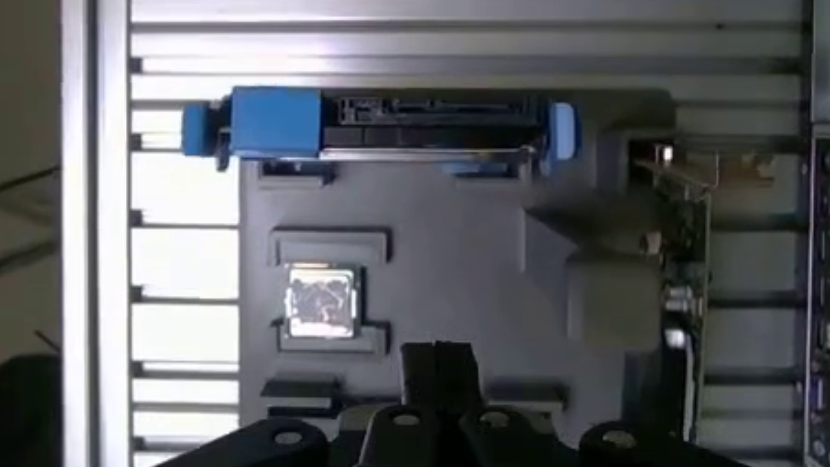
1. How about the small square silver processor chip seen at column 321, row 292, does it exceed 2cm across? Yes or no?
Yes
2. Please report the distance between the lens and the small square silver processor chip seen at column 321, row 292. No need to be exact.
Roughly 35cm
